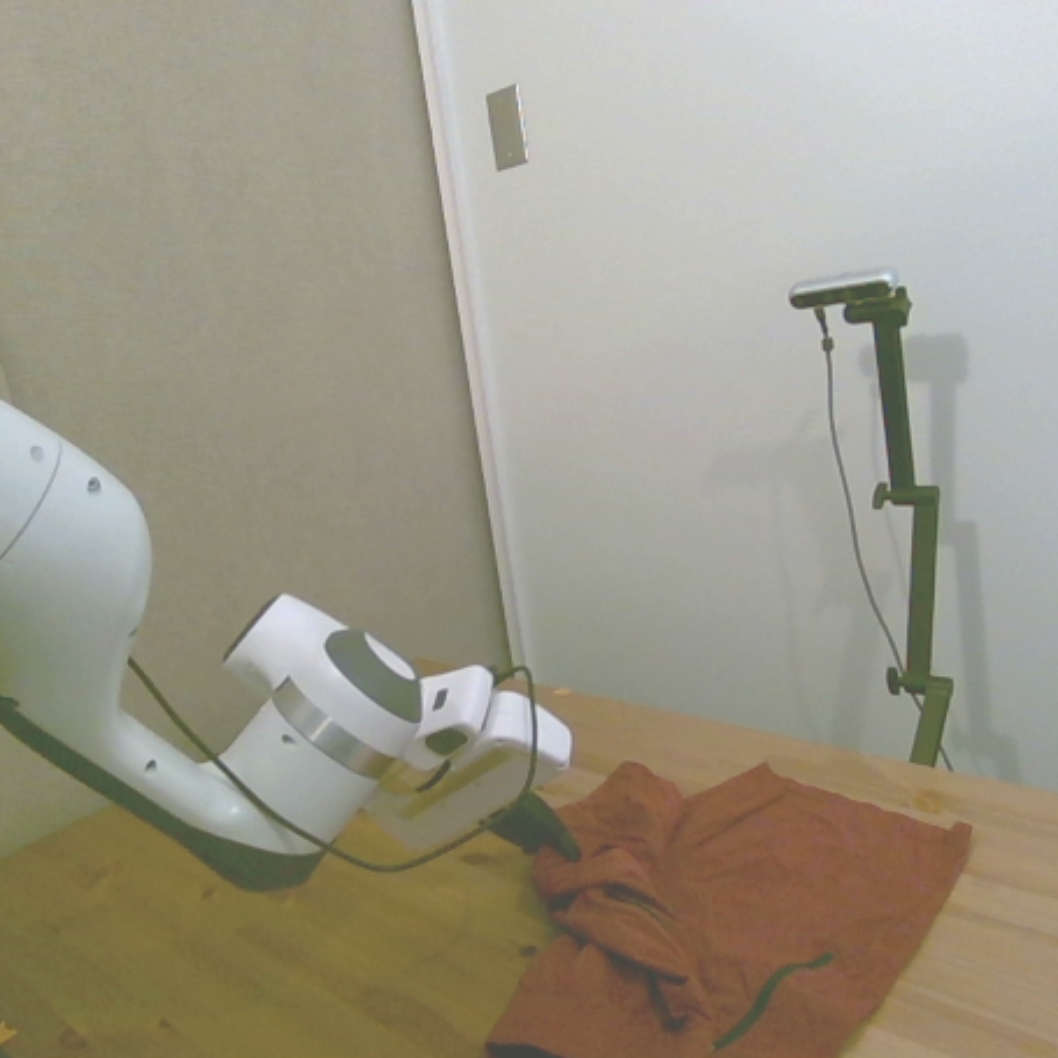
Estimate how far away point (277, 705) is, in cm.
61.3
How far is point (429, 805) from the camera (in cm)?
77.4
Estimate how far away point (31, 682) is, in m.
0.48
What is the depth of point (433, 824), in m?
0.79
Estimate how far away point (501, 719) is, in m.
0.71
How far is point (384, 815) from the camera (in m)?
0.79
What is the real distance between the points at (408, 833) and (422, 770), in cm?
12.0
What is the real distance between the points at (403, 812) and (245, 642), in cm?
22.3
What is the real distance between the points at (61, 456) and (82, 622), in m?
0.09
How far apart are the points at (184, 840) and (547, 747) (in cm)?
26.9
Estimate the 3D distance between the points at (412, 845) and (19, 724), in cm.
39.3
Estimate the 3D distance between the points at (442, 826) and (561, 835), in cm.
10.4
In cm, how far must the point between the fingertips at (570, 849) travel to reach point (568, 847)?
1.8
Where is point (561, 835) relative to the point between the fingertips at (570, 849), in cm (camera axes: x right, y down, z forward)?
-0.9, -1.8, -1.8
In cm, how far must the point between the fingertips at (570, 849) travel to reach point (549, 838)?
3.6
